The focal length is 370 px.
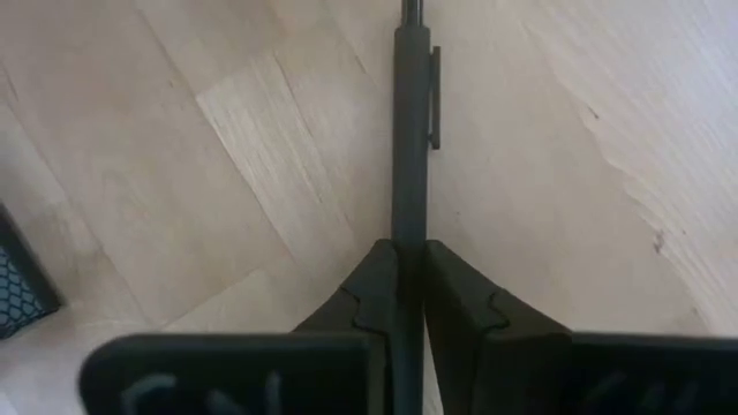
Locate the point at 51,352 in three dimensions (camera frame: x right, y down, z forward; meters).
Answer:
(-0.082, 0.038, 0.095)

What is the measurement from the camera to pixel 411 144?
0.09 metres

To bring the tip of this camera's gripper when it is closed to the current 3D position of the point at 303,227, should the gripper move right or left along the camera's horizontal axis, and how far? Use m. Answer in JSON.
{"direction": "left", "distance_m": 0.027}

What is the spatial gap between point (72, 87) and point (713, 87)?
6.24 inches

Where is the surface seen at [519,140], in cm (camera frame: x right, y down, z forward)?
(3.8, -1.6, 9.2)

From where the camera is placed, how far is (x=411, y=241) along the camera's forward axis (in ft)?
0.30

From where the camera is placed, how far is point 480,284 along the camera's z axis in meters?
0.08

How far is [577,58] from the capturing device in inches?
3.57

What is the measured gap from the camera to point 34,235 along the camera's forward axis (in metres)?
0.09

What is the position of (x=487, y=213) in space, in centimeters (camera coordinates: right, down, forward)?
(3.0, 0.2, 9.4)

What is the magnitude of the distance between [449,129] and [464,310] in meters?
0.04

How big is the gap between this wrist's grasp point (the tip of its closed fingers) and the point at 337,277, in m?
0.02

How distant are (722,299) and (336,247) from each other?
0.332ft

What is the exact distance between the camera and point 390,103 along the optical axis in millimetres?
91

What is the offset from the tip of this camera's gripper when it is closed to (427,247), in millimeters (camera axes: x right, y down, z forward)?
(4, -8, -17)

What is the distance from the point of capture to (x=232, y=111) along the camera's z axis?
0.09 m

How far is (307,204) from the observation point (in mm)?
93

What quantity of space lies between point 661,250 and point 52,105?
0.517 feet

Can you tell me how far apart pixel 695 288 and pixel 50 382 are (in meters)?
0.17

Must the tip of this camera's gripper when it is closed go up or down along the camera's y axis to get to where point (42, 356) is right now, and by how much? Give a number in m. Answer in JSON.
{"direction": "down", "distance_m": 0.020}

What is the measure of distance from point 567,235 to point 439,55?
5.6cm

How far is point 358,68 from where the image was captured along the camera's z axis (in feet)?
0.30
